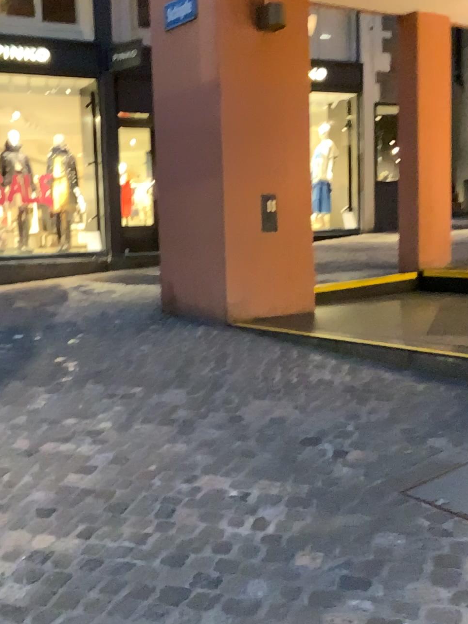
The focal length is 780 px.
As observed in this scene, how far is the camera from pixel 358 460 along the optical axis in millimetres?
3295

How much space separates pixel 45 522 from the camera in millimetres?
2892

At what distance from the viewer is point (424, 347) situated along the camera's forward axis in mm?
4517

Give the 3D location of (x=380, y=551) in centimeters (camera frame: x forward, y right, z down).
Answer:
(255, 47, 77)

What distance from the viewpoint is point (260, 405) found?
13.3 feet

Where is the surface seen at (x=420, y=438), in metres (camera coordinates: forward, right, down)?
(3.50, 0.82, 0.56)

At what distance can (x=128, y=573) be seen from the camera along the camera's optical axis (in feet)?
8.24

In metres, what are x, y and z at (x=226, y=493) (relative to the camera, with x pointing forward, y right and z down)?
(3.06, -0.03, 0.71)

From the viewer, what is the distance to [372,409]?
390 centimetres

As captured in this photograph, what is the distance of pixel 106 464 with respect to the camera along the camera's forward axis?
11.2 feet

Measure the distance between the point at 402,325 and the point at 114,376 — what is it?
1.81m

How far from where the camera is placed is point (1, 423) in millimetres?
3996

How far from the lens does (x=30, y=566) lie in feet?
8.47
